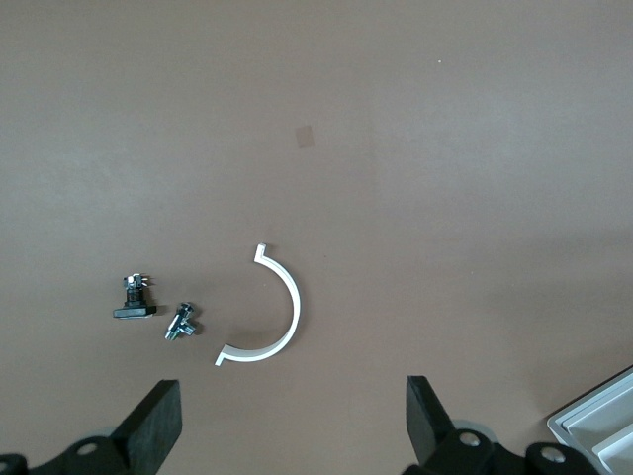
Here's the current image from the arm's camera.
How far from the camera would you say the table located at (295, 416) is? Roughly 593 mm.
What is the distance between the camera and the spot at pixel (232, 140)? It's 551 mm away.
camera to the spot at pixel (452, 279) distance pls The depth is 563 mm.
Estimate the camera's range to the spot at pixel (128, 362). 591 mm.
